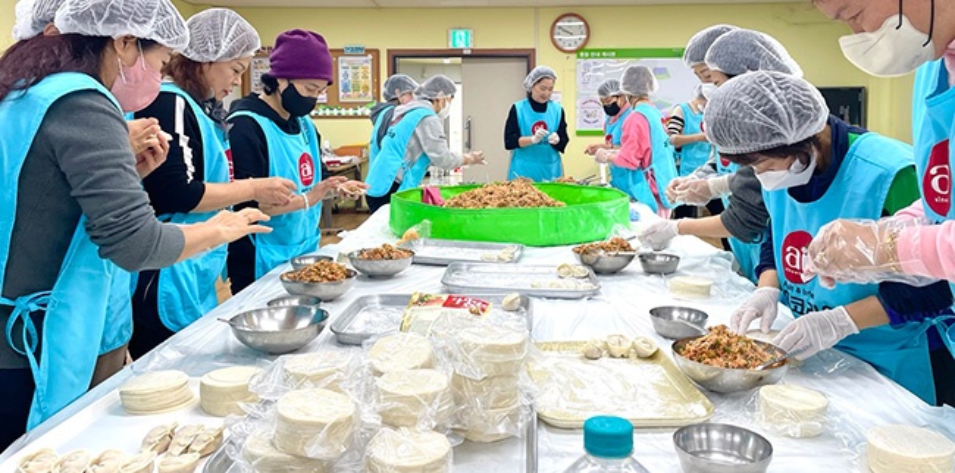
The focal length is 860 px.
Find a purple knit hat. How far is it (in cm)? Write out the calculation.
Location: (301, 56)
Opposite edges: (272, 50), (331, 63)
Size in the image = sqrt((331 - 272)^2 + (63 - 50)^2) = 60 px
True size ≈ 18.8 cm
Distance from the camera = focal length * true size / size in the image = 860 * 18.8 / 60 = 269.5 cm
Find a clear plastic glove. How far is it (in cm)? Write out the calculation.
Location: (860, 251)
Opposite edges: (807, 253), (933, 279)
Size in the image = sqrt((933 - 807)^2 + (279 - 253)^2) = 129 px
True size ≈ 21.9 cm
Distance from the camera = focal length * true size / size in the image = 860 * 21.9 / 129 = 146.0 cm
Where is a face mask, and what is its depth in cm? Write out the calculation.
Location: (888, 49)
Opposite edges: (842, 50), (933, 47)
Size in the image = sqrt((933 - 842)^2 + (50 - 47)^2) = 91 px
True size ≈ 15.4 cm
Distance from the camera = focal length * true size / size in the image = 860 * 15.4 / 91 = 145.5 cm
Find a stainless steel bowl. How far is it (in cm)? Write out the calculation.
Location: (726, 373)
Opposite edges: (676, 365), (785, 373)
Size in the image = sqrt((785 - 676)^2 + (373 - 365)^2) = 109 px
True size ≈ 19.2 cm
Distance from the camera = focal length * true size / size in the image = 860 * 19.2 / 109 = 151.5 cm
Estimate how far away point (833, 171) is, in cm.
181.4
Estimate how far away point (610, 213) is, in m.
3.09
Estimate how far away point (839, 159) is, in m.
1.81
